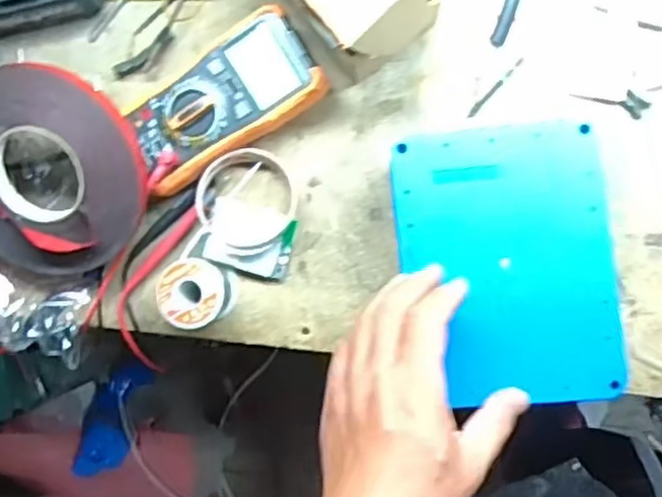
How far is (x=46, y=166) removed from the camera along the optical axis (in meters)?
0.61

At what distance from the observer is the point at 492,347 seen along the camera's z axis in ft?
1.63

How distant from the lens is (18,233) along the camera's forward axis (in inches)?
22.22

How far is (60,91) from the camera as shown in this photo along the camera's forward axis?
1.684ft

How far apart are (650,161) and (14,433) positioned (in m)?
1.15

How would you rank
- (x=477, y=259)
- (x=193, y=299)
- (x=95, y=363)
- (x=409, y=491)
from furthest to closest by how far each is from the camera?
(x=95, y=363) → (x=193, y=299) → (x=477, y=259) → (x=409, y=491)

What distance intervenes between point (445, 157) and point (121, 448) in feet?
3.29

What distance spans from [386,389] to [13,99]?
1.137ft

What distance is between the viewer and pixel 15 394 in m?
1.25

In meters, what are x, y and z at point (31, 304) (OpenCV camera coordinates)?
(-0.258, 0.049, 0.605)

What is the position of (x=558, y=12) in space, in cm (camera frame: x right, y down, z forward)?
(18.4, -19.1, 56.8)

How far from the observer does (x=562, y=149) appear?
497mm

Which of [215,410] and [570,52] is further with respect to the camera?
[215,410]

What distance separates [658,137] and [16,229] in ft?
1.70

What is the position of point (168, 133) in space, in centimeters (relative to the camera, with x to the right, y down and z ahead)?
(-13.1, -9.3, 56.2)

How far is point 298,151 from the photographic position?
59.4 cm

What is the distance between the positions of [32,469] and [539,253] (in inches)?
43.52

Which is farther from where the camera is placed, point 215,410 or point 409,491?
point 215,410

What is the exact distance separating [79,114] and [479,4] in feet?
1.09

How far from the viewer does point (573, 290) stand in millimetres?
493

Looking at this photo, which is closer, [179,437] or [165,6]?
[165,6]

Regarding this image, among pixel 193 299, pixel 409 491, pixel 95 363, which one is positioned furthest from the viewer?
pixel 95 363

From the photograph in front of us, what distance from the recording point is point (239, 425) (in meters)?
1.32
